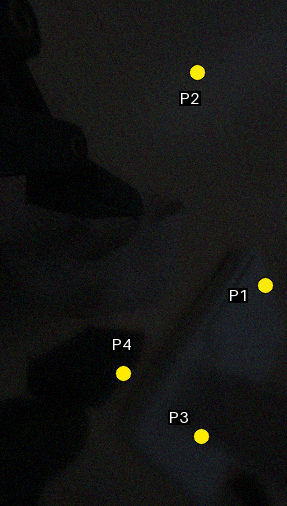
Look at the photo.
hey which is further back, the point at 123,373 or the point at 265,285 The point at 265,285 is deeper.
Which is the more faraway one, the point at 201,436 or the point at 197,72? The point at 197,72, I'd say.
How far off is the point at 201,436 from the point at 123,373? About 88 mm apart.
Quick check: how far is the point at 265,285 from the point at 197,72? They're about 177 mm apart.
